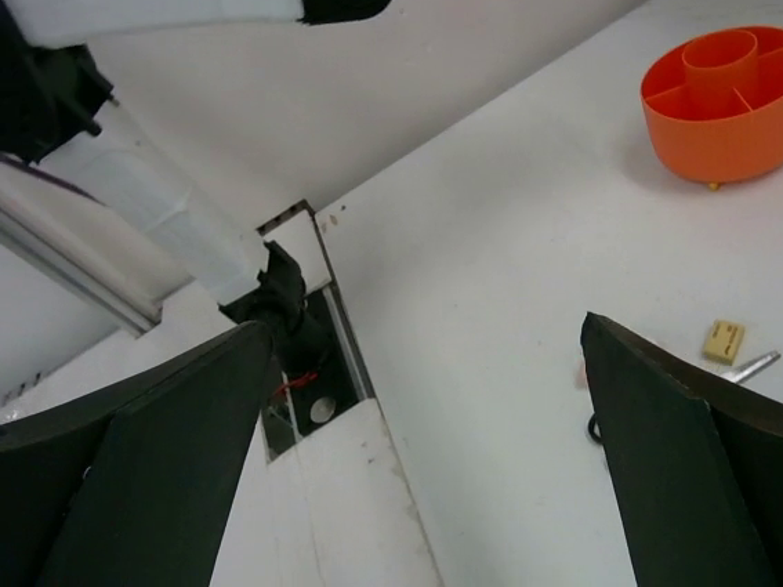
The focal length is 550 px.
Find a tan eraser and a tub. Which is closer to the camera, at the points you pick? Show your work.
Tan eraser: at (721, 339), depth ≈ 43.0 cm
Tub: at (718, 145), depth ≈ 49.1 cm
Depths: 43.0 < 49.1
Closer: tan eraser
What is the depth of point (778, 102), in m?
0.46
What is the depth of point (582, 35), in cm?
87.4
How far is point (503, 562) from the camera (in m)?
0.40
